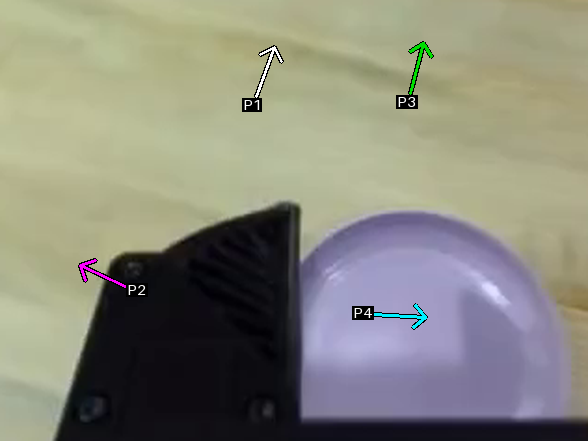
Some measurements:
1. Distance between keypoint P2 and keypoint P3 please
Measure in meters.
0.285 meters
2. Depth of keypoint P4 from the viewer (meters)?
0.430 meters
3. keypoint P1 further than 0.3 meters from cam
yes
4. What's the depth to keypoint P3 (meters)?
0.487 meters
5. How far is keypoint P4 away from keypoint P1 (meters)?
0.219 meters
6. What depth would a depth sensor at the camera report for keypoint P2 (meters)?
0.447 meters
